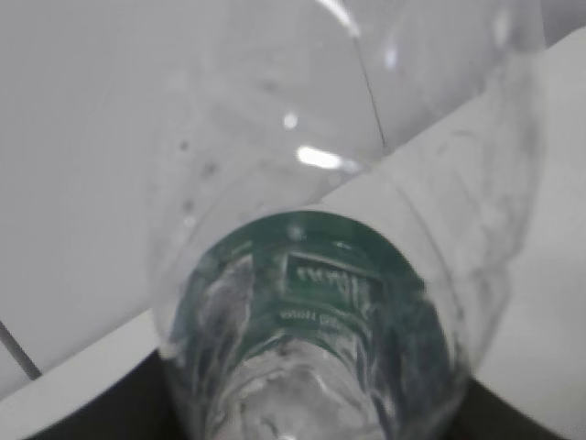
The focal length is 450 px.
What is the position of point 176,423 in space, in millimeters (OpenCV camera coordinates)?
(-19, 35, 73)

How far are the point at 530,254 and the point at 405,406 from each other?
23.9cm

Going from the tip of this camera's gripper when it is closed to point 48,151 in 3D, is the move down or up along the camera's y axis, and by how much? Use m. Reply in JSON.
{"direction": "up", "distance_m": 0.070}

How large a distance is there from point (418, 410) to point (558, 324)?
0.194 metres

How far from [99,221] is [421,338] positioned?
12.34 inches

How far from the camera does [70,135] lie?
0.331m

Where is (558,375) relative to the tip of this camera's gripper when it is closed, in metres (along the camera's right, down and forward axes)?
(0.125, 0.050, 0.096)

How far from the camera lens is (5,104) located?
30.6 centimetres

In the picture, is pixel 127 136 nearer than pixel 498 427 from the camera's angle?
No

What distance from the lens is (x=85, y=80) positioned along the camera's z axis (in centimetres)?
32.9

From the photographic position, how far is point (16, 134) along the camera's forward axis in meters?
0.313

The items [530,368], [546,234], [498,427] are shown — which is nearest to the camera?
[498,427]

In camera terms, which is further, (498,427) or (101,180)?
(101,180)

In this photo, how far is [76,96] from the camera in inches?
12.91

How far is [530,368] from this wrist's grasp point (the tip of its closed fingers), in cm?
16.3

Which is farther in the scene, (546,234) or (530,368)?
(546,234)

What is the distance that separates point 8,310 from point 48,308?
2.6 centimetres

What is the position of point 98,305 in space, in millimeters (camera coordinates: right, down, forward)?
(-159, 82, 370)

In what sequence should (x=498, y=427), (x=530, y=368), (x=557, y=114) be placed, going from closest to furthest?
(x=498, y=427) < (x=530, y=368) < (x=557, y=114)

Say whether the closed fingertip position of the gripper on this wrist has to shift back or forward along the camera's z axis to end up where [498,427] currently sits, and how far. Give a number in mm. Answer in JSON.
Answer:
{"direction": "back", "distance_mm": 51}

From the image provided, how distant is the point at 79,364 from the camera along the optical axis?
1.156 ft

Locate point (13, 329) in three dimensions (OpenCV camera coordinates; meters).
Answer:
(-0.209, 0.093, 0.340)

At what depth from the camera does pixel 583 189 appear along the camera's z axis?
337 millimetres

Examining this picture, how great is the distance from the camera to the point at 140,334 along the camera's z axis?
361mm

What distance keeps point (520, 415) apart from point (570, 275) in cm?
23.0

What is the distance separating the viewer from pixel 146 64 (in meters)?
0.349

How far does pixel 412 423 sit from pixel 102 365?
31.0 centimetres
